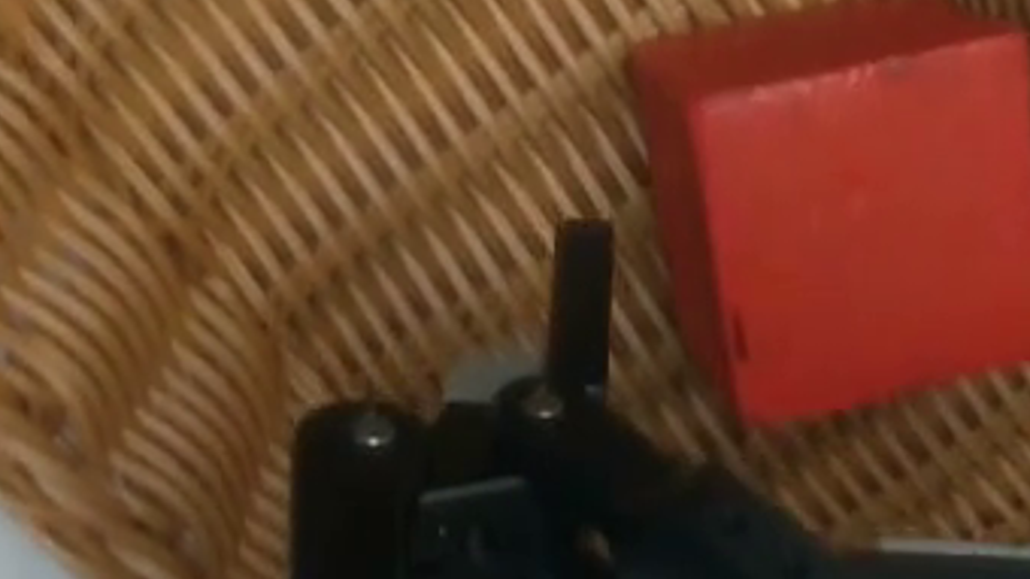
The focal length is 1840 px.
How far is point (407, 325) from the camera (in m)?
0.31
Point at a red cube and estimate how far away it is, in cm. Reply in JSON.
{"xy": [843, 150], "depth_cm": 25.7}
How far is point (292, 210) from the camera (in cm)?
30.0
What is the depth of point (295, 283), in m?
0.30
